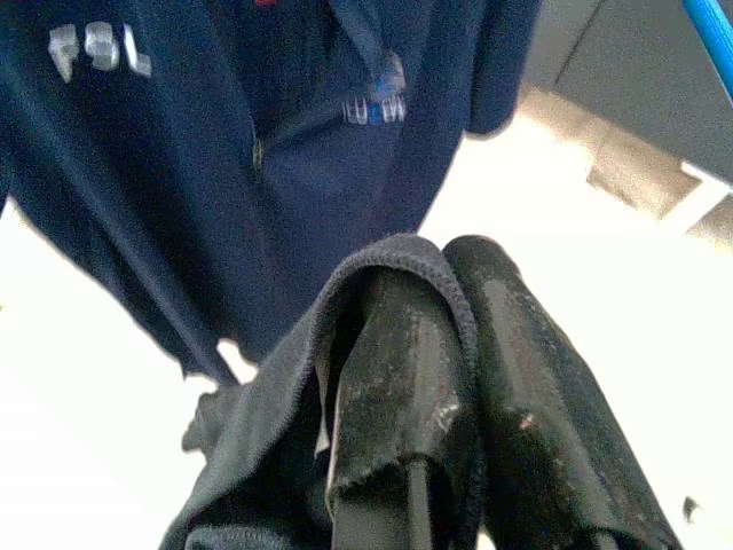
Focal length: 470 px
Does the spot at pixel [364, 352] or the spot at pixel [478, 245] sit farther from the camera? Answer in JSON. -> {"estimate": "spot at pixel [478, 245]"}
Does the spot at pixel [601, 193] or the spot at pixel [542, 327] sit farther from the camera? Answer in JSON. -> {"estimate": "spot at pixel [601, 193]"}
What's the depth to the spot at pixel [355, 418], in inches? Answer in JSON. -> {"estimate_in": 2.2}
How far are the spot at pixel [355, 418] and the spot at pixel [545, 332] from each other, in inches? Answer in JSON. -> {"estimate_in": 1.1}
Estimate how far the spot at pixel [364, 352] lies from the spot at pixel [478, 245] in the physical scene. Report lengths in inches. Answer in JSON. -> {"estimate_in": 1.3}
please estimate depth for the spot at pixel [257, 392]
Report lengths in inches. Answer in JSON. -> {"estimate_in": 2.8}
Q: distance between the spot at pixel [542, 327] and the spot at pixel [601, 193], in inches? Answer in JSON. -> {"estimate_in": 46.0}
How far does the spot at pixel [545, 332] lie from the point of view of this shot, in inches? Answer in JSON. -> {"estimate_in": 2.5}
